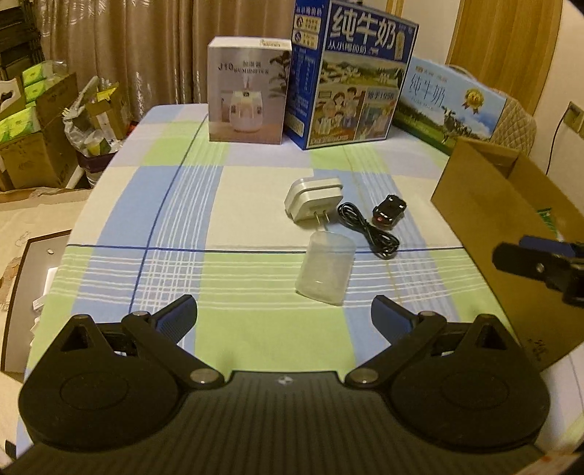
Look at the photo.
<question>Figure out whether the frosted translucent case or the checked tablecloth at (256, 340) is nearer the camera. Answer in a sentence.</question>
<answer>The checked tablecloth is in front.</answer>
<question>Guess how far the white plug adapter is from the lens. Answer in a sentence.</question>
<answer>The camera is 30.5 cm from the white plug adapter.</answer>
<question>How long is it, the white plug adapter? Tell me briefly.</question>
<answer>Best guess, 7.2 cm.</answer>
